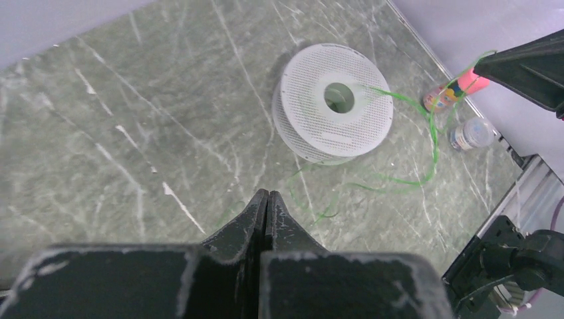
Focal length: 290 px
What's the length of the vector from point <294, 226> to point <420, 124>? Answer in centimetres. 57.3 centimetres
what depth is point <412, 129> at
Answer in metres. 0.576 metres
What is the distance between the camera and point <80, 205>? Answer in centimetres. 40.0 centimetres
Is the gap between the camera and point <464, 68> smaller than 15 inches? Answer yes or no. No
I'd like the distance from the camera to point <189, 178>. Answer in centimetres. 44.6 centimetres
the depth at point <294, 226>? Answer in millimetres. 95 millimetres
